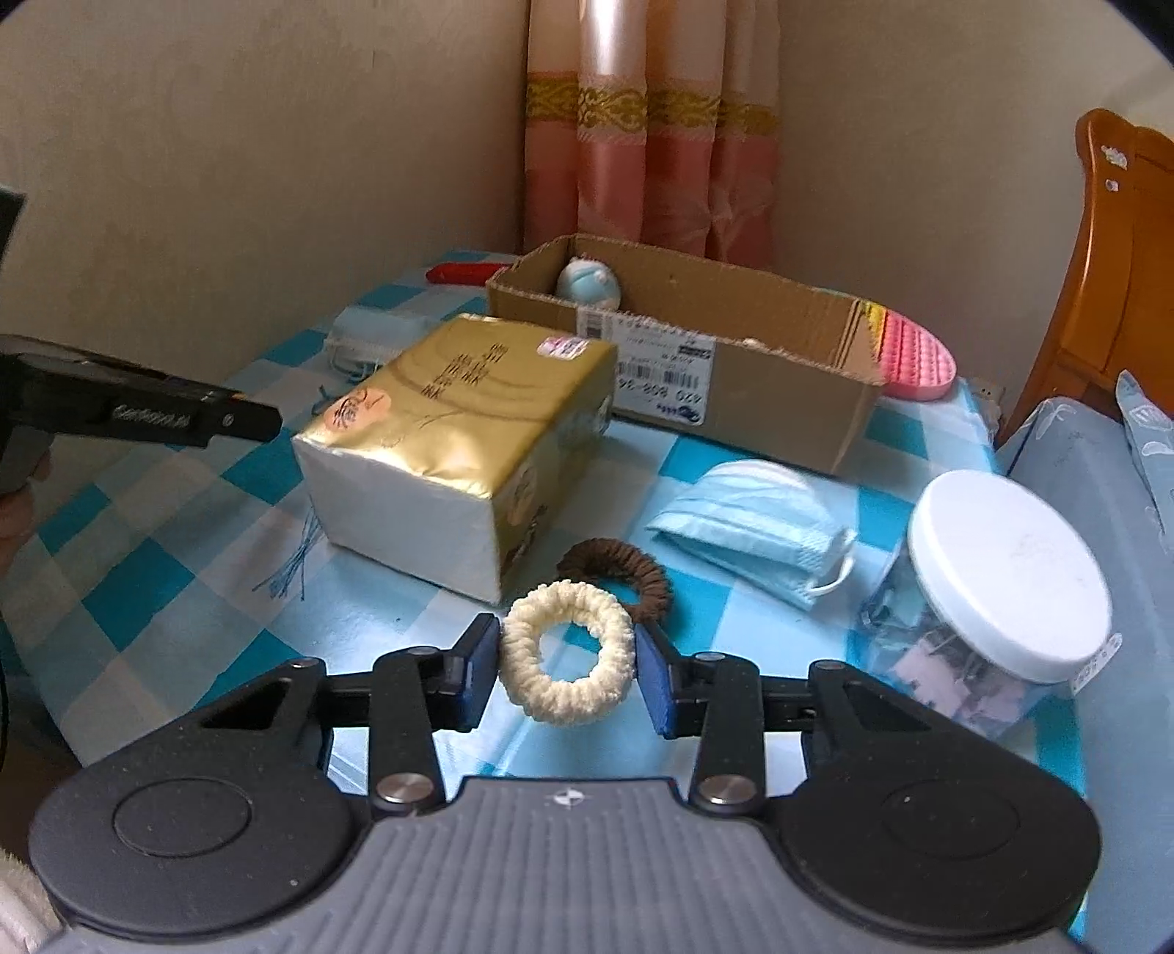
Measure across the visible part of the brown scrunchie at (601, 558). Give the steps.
Actual span ≈ 4.9 cm
Opposite edges: (571, 547), (671, 606)
Span in the image = √((671 − 571)² + (606 − 547)²) = 116 px
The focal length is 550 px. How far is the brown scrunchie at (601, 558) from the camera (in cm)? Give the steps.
Depth = focal length × actual span / span in the image = 550 × 4.9 / 116 = 23.2 cm
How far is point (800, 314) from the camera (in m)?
0.357
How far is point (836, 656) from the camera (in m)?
0.204
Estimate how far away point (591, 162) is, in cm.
51.6
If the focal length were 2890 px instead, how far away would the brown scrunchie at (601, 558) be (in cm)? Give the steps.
Depth = focal length × actual span / span in the image = 2890 × 4.9 / 116 = 122.1 cm
